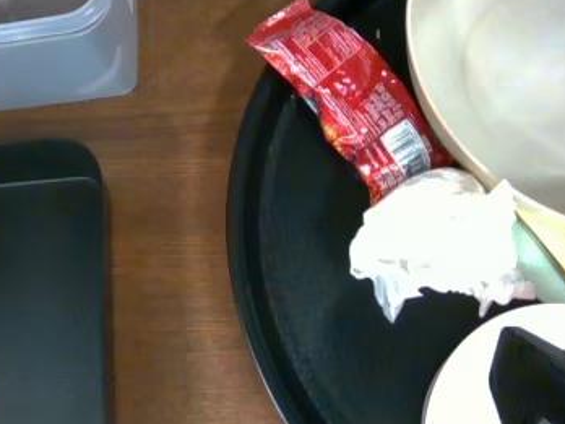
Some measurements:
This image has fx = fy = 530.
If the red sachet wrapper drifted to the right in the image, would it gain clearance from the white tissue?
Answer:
no
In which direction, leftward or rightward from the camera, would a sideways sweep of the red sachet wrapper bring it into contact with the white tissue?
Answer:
rightward
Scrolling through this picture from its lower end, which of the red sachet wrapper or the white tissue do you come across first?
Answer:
the white tissue
